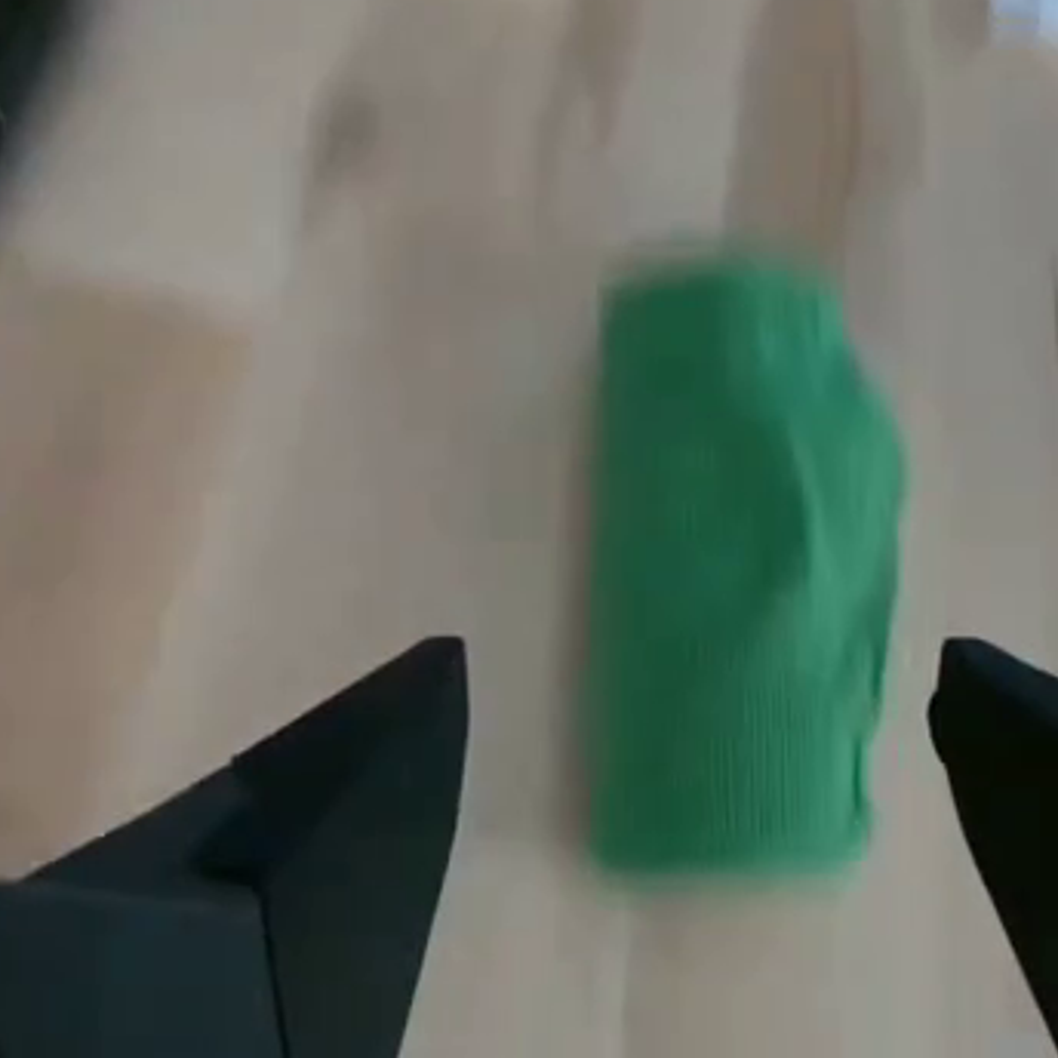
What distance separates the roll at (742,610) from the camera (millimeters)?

Maybe 140 millimeters.

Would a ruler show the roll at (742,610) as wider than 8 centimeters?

no

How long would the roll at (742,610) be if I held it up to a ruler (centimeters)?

My estimate is 9.5 centimeters.

